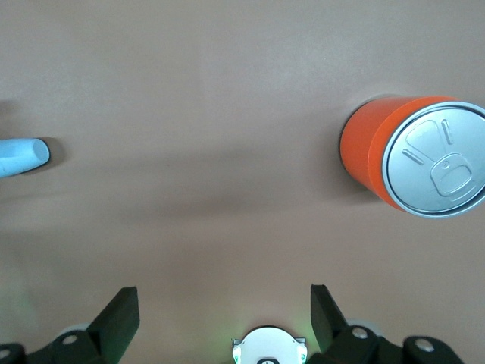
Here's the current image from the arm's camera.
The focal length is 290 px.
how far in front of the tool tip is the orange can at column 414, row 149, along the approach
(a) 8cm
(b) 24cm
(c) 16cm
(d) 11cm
(b) 24cm
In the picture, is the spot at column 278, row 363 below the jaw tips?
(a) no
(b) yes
(b) yes
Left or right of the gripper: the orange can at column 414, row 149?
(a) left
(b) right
(b) right
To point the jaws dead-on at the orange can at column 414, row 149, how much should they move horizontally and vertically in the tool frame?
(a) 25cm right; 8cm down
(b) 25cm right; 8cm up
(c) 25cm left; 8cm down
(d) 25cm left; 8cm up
(b) 25cm right; 8cm up
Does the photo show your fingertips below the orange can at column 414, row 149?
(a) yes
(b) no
(a) yes
